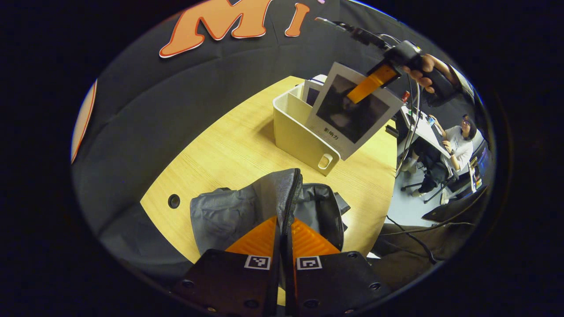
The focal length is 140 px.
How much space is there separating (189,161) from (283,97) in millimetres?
408

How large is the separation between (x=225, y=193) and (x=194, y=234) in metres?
0.168

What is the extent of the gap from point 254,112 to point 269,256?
59.9 centimetres

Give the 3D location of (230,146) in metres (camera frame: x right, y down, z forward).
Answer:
(-0.183, -0.069, 0.484)

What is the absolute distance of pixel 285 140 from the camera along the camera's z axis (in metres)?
0.425

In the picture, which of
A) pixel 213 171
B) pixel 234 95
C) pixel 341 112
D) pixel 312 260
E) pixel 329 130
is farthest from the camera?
pixel 234 95

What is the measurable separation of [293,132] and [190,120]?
363 mm

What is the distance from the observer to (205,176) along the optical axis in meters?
0.420

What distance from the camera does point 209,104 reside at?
429 mm

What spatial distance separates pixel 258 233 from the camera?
0.103 meters

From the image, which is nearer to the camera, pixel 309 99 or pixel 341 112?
pixel 341 112

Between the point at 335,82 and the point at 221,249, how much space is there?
515mm

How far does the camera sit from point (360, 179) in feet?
1.428

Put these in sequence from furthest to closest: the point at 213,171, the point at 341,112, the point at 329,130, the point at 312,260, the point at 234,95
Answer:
the point at 234,95
the point at 213,171
the point at 329,130
the point at 341,112
the point at 312,260

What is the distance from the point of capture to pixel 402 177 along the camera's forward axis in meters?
1.473

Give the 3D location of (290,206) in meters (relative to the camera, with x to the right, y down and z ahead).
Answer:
(0.009, 0.050, 0.136)

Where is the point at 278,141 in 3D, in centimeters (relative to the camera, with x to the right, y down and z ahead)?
(-1.0, -8.2, 45.8)

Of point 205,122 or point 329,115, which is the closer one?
point 329,115

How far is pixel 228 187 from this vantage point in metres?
0.408

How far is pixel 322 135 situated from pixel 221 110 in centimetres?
42.8

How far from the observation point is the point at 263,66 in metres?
0.492

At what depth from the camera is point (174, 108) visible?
0.993ft

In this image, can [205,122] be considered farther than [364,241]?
Yes
